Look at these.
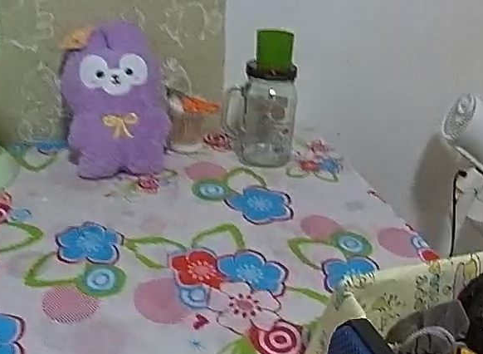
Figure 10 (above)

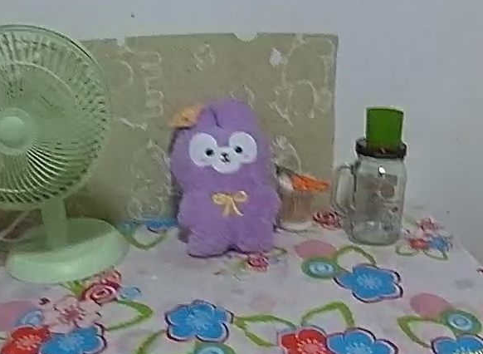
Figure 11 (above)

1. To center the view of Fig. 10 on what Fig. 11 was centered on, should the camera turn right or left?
left
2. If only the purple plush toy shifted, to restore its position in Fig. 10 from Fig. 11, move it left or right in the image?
left
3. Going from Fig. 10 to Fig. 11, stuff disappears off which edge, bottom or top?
bottom
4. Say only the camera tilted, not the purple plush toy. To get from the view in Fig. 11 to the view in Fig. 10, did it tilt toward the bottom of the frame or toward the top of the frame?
toward the bottom of the frame
